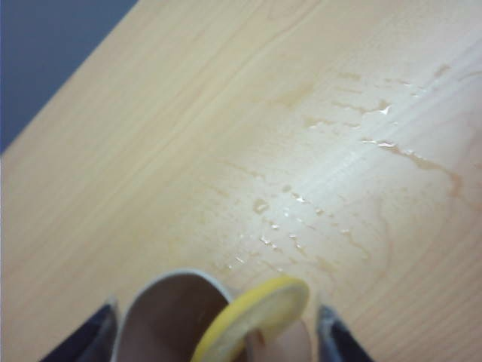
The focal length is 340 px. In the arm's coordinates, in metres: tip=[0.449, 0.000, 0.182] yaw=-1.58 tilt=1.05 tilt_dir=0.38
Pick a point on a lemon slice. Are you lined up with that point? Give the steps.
Lemon slice: pixel (256, 316)
Spot straight below the gripper: (287, 326)
Offset right in the image ≈ -0.005 m
Offset up in the image ≈ 0.003 m
Image right, in the arm's axes = (cos(yaw), sin(yaw)) = (cos(-1.58), sin(-1.58)) = (-0.009, -1.000)
Image up, in the arm's axes = (-sin(yaw), cos(yaw)) = (1.000, -0.009)
Move = offset right × image right + offset up × image up = -0.005 × (-0.009, -1.000) + 0.003 × (1.000, -0.009) = (0.003, 0.005) m
Goal = tip + move = (0.449, 0.000) + (0.003, 0.005) = (0.452, 0.005) m
Distance to move = √(0.003² + 0.005²) = 0.006 m
Lined up (within 0.02 m)? 0.006 < 0.02, so yes
